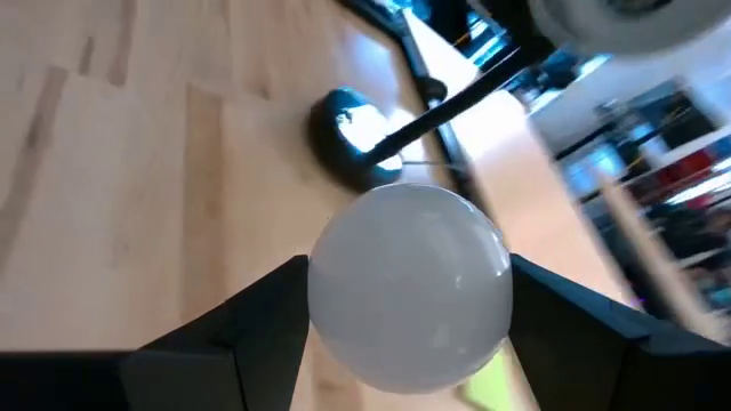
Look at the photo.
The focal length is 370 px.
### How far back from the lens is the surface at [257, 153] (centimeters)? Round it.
34 centimeters or so.

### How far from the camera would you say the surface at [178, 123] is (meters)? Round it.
I'd say 0.30 meters.

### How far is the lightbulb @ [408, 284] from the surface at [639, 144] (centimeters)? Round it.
332 centimeters or so.

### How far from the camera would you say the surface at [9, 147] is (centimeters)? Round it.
Maybe 21 centimeters.

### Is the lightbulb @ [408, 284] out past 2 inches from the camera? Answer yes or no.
Yes.

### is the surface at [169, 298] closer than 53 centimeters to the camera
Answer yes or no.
Yes.

